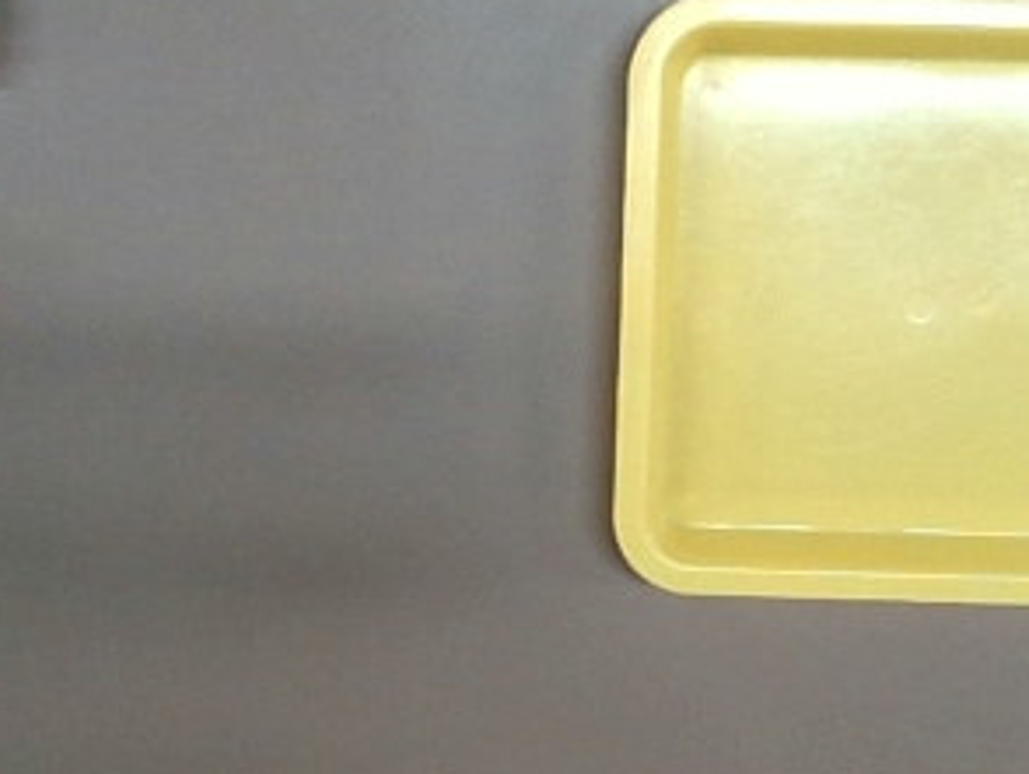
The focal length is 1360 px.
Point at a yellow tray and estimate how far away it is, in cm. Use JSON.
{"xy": [1006, 299], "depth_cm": 61.3}
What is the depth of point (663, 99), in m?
0.578
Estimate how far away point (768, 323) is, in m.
0.620
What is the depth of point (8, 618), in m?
0.670
